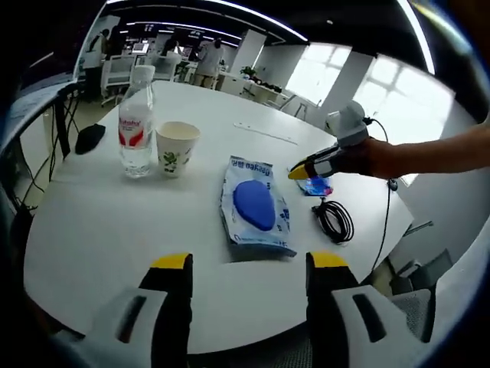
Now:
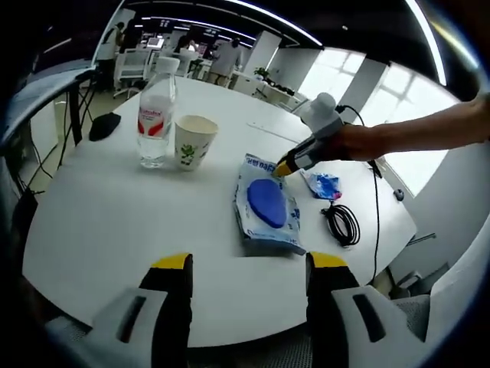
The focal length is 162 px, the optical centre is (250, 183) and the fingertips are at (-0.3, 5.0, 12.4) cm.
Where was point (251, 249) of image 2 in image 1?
[239, 254]
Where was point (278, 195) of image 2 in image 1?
[266, 196]
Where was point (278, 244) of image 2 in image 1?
[266, 247]
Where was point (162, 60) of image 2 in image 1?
[139, 68]
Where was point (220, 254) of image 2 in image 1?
[209, 261]
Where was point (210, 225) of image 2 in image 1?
[196, 232]
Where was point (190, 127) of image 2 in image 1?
[170, 134]
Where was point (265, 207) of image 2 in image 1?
[252, 210]
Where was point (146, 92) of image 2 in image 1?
[126, 101]
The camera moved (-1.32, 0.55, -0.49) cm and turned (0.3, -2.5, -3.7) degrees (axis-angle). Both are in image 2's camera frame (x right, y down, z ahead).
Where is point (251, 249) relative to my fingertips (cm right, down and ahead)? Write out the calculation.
In image 1: (239, 254)
Lens distortion: small
Corrected for the turn = (239, 254) rotated by (-0.3, 2.5, 3.7) degrees = (241, 254)
Disparity in x = 241 - 251 = -10 px
Pixels from centre = 241 - 250 = -9 px
Depth = (focal length · move right - pixels from centre · move ahead) / disparity = (162 · (-1.32) - (-9) · (-0.49)) / (-10) = (-213.84 - 4.41) / (-10) = -218.25 / (-10) = 21.8 cm
Right of the camera ≈ 0.2 cm
Down from the camera ≈ 9.4 cm
Offset = (right, down, depth) - fingertips = (0.2, 9.4, 21.8) - (-0.3, 5.0, 12.4) = (0.5, 4.4, 9.4) cm
Between the fingers? no
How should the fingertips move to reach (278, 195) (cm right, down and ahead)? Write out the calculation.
In image 1: (266, 196)
Lens distortion: small
Corrected for the turn = (266, 196) rotated by (-0.3, 2.5, 3.7) degrees = (272, 198)
Disparity in x = 272 - 278 = -6 px, too small to triangulate
Estimated depth ≈ 31.1 cm
Right of the camera ≈ 5.5 cm
Down from the camera ≈ 2.4 cm
Offset = (right, down, depth) - fingertips = (5.5, 2.4, 31.1) - (-0.3, 5.0, 12.4) = (5.8, -2.6, 18.7) cm
Between the fingers? no
